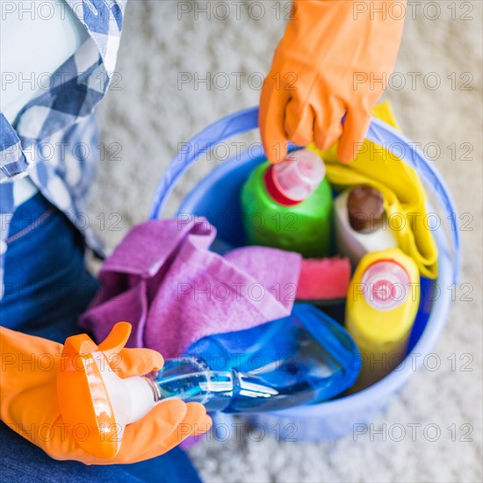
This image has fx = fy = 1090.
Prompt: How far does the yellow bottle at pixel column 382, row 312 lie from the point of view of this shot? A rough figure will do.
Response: 41 inches.

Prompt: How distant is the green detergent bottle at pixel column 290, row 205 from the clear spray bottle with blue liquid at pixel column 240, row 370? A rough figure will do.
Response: 7 inches.

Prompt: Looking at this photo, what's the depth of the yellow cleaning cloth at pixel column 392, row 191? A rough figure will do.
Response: 44 inches.

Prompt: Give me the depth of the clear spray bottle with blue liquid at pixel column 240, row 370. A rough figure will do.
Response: 40 inches.

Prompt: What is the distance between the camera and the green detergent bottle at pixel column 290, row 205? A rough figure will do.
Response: 43 inches.

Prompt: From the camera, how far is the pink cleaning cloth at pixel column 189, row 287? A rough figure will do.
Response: 41 inches.

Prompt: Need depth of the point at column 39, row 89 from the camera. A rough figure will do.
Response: 38 inches.

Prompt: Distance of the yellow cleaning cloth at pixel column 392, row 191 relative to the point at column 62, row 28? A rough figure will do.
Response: 15 inches.

